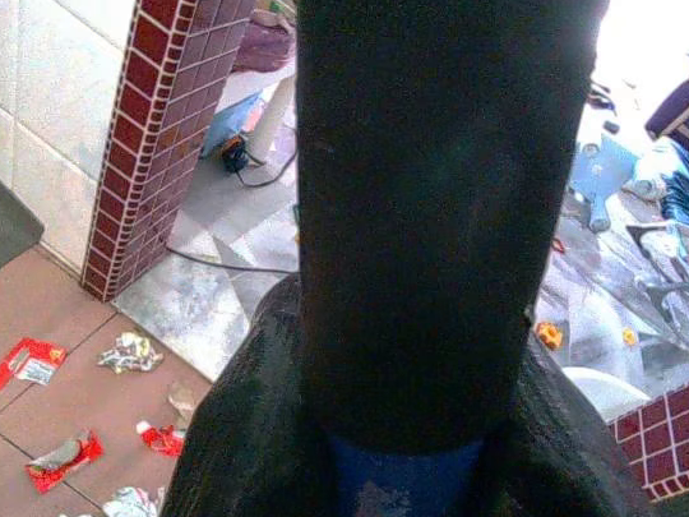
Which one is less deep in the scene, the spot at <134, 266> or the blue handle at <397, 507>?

blue handle at <397, 507>

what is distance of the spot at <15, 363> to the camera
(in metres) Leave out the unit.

0.853

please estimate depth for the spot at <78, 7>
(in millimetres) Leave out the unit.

651

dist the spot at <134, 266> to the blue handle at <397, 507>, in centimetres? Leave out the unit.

100.5

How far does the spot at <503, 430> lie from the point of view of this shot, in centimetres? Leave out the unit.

6.2

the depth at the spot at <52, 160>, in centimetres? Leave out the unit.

84.3

